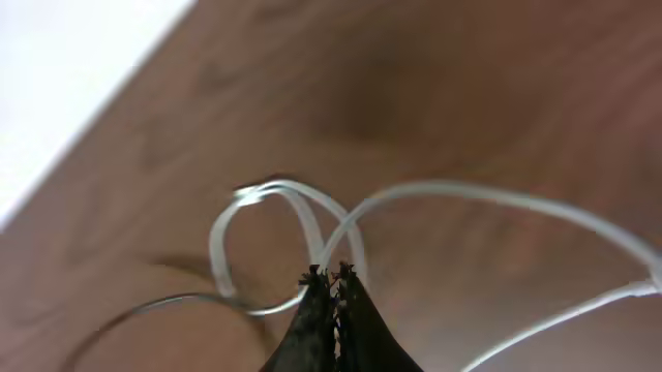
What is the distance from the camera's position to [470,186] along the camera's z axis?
0.220 metres

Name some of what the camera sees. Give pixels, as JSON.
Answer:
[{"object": "white cable", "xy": [269, 191]}]

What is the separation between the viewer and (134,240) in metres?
0.320

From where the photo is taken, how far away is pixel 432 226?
0.740 feet

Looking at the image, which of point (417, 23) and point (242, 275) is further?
point (242, 275)

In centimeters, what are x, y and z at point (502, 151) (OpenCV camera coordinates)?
(11.2, -2.1, 21.5)

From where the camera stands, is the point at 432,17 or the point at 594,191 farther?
the point at 432,17

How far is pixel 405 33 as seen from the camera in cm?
24.6

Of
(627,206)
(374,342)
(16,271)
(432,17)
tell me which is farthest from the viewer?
(16,271)

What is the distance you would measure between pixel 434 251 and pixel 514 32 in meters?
0.154

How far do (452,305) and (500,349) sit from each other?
36 mm

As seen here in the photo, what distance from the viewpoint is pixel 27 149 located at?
0.346 metres

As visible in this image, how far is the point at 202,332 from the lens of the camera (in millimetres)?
282

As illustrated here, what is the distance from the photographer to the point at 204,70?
1.021 ft

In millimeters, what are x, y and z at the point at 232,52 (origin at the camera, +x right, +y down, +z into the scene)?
(-86, -120, 302)

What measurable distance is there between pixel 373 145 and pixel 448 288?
0.110m

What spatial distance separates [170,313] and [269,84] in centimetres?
22.0

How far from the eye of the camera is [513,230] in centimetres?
20.8
